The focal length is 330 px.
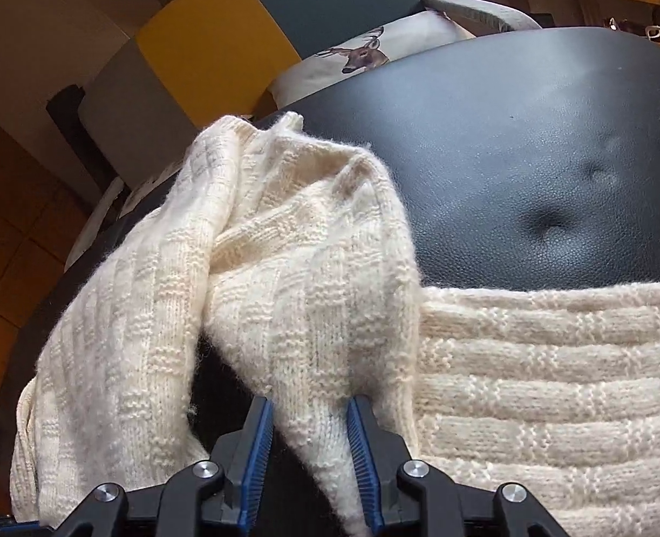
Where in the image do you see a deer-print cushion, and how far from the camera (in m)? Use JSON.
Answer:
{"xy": [360, 56], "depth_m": 0.609}

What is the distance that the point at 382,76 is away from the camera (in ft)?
1.136

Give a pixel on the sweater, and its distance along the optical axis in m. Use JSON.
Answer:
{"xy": [311, 319], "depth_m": 0.120}

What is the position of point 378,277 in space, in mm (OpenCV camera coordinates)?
(18, 3, 122)

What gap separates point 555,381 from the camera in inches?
3.56

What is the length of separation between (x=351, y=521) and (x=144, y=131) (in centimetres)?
113.3

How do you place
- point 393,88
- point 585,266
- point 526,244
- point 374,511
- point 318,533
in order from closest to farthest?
point 374,511
point 318,533
point 585,266
point 526,244
point 393,88

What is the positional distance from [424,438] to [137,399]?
4.26 inches

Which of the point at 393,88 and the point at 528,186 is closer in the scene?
the point at 528,186

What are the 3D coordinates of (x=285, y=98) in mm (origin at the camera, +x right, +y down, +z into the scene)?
(-95, -398, 694)

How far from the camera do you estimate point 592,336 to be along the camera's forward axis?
8.9 cm

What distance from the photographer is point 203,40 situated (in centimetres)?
71.7

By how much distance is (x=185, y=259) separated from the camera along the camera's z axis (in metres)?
0.150

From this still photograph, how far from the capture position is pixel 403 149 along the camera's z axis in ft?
0.778

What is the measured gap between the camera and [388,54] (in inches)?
22.97

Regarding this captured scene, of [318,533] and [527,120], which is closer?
[318,533]

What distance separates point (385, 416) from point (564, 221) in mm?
139

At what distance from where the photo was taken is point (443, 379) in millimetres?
108

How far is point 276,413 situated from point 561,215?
6.69 inches
